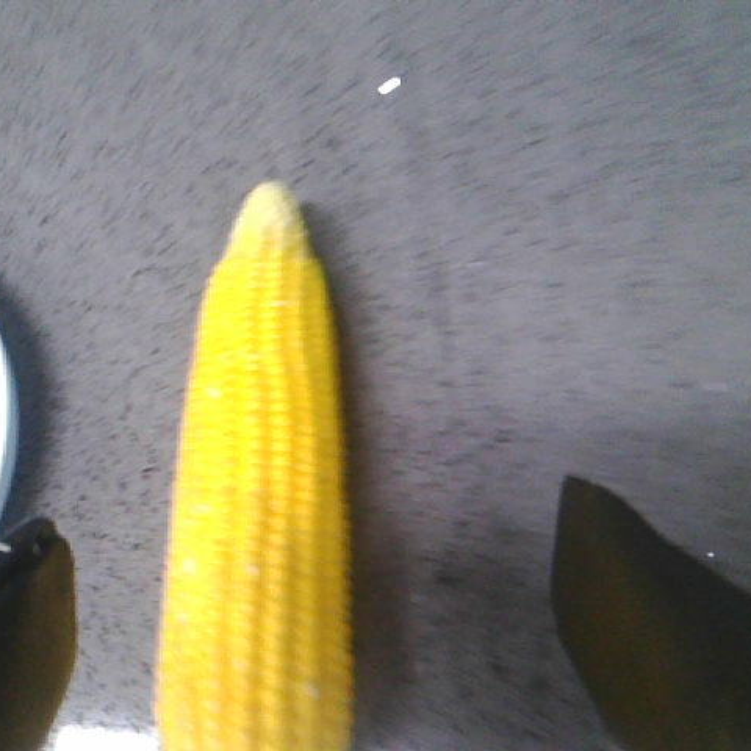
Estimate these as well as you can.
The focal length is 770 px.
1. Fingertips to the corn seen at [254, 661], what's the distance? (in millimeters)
86mm
